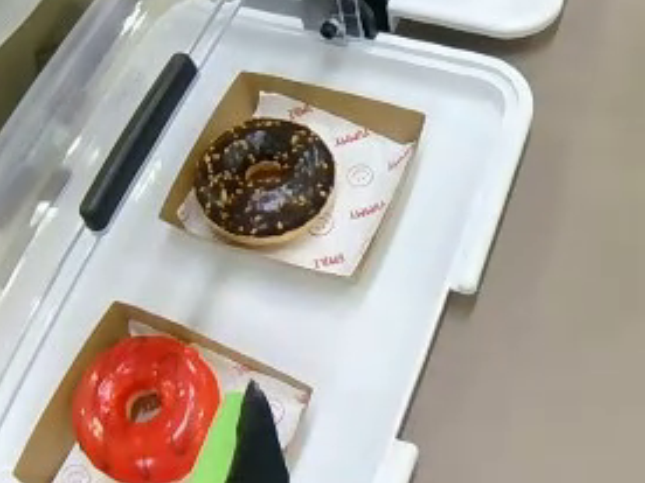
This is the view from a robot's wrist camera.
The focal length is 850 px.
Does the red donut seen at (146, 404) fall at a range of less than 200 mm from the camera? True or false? False.
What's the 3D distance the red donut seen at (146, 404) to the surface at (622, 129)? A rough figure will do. 369 mm.
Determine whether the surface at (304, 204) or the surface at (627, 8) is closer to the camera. The surface at (304, 204).
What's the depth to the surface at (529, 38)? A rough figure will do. 617 mm.
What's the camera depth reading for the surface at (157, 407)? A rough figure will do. 488 mm.
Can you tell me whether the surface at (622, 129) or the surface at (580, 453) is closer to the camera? The surface at (580, 453).
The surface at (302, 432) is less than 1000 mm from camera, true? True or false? True.
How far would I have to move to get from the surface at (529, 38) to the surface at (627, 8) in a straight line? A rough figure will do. 87 mm.
